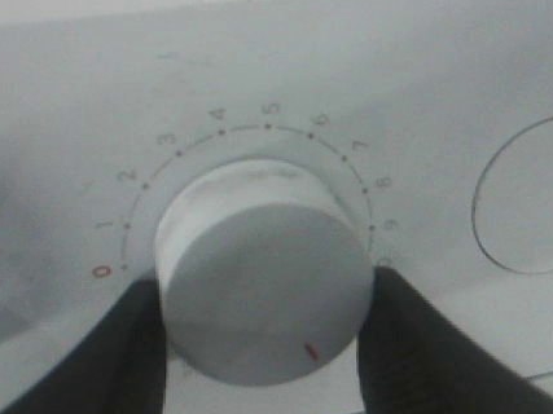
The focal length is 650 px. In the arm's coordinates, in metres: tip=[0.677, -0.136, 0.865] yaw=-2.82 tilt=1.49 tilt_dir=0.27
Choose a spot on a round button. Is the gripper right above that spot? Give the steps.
Round button: pixel (552, 196)
Going straight down, the gripper lands at: (249, 320)
Error right in the image ≈ -0.010 m (measured parallel to the ground, though from here the point appears right of the landing spot)
Error up in the image ≈ 0.019 m
Image right, in the arm's axes = (cos(yaw), sin(yaw)) = (cos(-2.82), sin(-2.82)) = (-0.949, -0.316)
Image up, in the arm's axes = (-sin(yaw), cos(yaw)) = (0.316, -0.949)
Move = error right × image right + error up × image up = -0.010 × (-0.949, -0.316) + 0.019 × (0.316, -0.949) = (0.015, -0.015) m
Target = tip + move = (0.677, -0.136) + (0.015, -0.015) = (0.692, -0.151) m
Length of the move = √(0.015² + (-0.015)²) = 0.021 m
Lined up (within 0.02 m)? 0.021 ≥ 0.02, so no
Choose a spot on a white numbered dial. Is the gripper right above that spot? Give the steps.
White numbered dial: pixel (260, 260)
Going straight down, the gripper lands at: (249, 320)
Error right in the image ≈ 0.010 m
Error up in the image ≈ 0.018 m
Image right, in the arm's axes = (cos(yaw), sin(yaw)) = (cos(-2.82), sin(-2.82)) = (-0.949, -0.316)
Image up, in the arm's axes = (-sin(yaw), cos(yaw)) = (0.316, -0.949)
Move = error right × image right + error up × image up = 0.010 × (-0.949, -0.316) + 0.018 × (0.316, -0.949) = (-0.004, -0.020) m
Target = tip + move = (0.677, -0.136) + (-0.004, -0.020) = (0.673, -0.156) m
Length of the move = √((-0.004)² + (-0.020)²) = 0.02040 m
Lined up (within 0.02 m)? 0.02040 ≥ 0.02, so no
